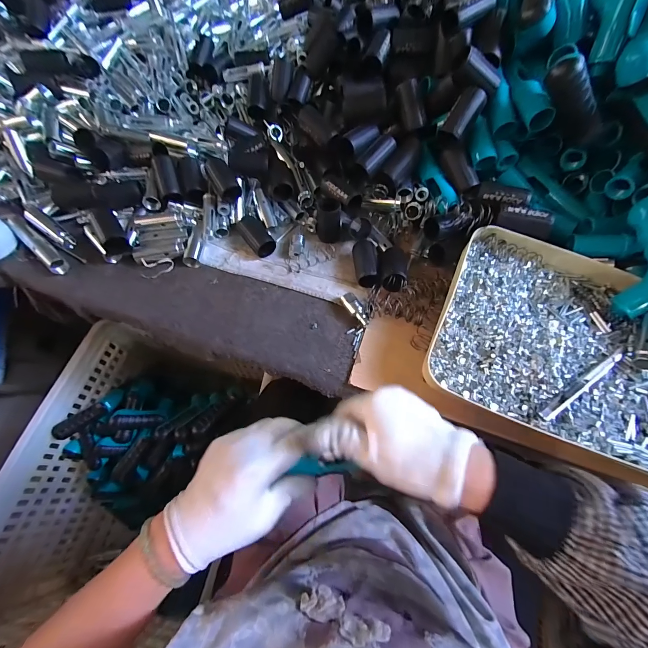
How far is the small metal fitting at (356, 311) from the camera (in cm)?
42.2
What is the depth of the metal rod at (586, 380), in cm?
33.2
